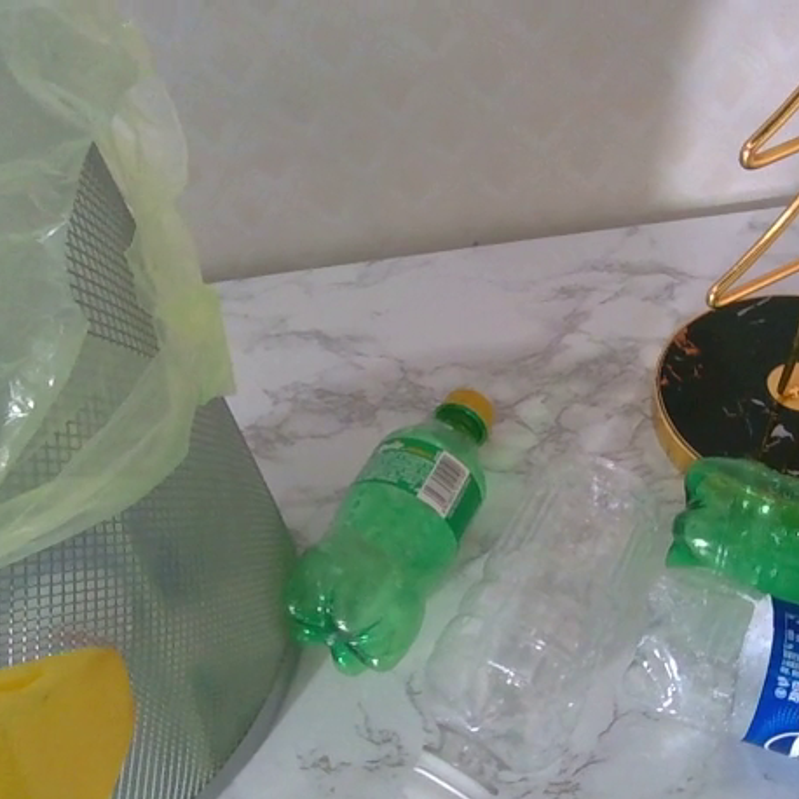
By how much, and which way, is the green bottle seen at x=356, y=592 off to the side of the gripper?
Left 0.047m
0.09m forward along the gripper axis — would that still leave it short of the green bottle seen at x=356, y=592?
Yes
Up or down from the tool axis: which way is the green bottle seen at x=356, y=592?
Down
